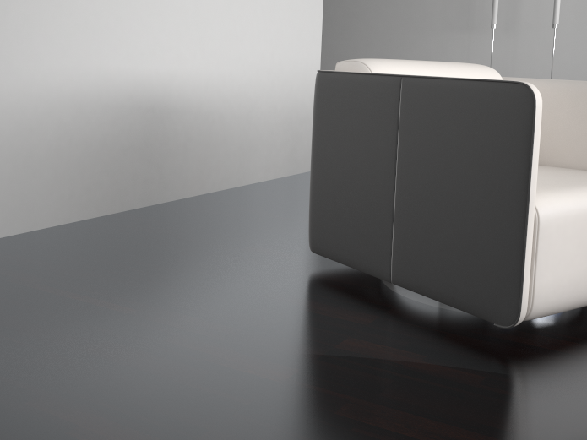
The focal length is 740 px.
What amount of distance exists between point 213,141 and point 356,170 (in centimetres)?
163

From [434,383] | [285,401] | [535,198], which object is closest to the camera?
[285,401]

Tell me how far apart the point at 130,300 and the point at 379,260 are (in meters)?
0.73

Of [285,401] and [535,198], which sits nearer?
[285,401]

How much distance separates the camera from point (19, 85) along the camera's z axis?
2702 millimetres

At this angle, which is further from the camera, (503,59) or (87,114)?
(503,59)

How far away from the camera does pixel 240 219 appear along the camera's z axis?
10.6ft

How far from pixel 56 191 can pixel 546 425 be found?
2093 mm

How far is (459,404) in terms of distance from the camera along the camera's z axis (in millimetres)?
1573

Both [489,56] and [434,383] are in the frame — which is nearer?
[434,383]

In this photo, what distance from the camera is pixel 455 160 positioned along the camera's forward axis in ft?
6.37

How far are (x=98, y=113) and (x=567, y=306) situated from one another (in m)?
1.99

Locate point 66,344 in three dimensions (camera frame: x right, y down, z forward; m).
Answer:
(-0.53, 0.29, 1.80)

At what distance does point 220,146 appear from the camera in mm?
3829

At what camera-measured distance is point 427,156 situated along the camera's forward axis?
202cm

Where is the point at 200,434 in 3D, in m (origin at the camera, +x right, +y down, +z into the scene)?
(-0.17, 0.39, 1.41)

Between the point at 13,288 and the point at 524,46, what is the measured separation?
4.25 metres

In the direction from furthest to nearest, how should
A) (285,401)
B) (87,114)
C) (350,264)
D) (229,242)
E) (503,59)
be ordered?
(503,59), (87,114), (229,242), (350,264), (285,401)

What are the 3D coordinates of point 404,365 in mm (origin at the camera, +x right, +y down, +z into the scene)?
(255, 331, 1757)

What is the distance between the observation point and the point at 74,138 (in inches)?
117

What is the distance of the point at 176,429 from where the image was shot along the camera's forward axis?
1.43 m

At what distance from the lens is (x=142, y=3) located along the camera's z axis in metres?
3.18

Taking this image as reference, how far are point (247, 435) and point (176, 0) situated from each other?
2450 mm
